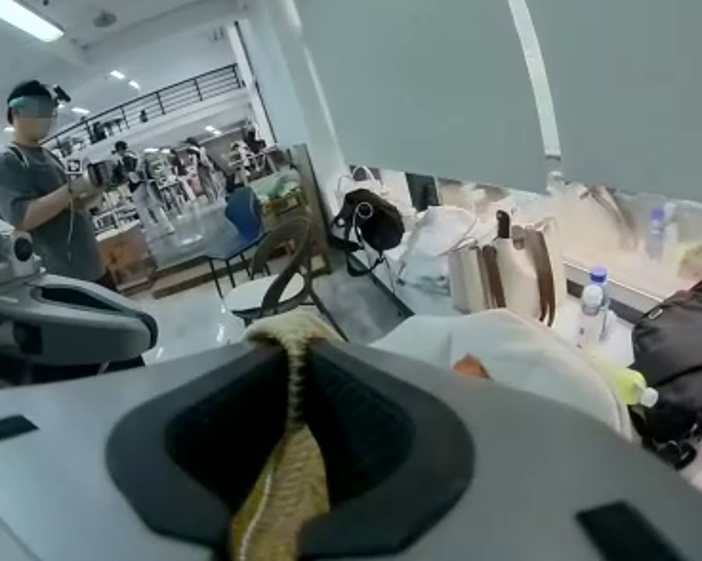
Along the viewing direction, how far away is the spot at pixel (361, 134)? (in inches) 63.9 inches
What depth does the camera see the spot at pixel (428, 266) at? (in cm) 101.3 centimetres
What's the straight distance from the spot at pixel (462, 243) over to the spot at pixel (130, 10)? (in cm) 341.5 centimetres
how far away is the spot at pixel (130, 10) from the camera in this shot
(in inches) 57.0 inches
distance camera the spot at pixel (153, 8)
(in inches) 62.9 inches
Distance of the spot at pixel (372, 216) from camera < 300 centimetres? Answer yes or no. Yes
